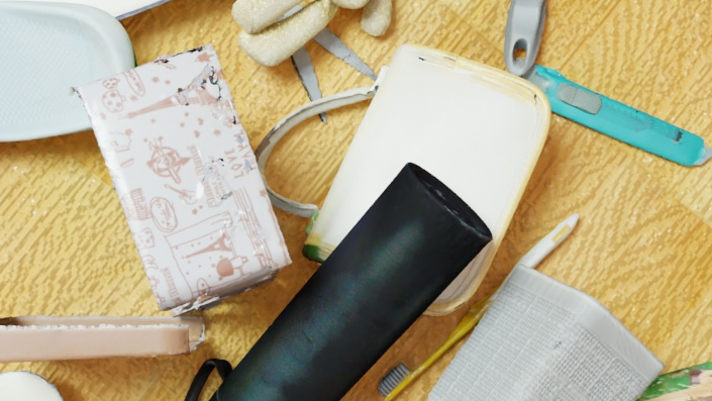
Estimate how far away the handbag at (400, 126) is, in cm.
63.2
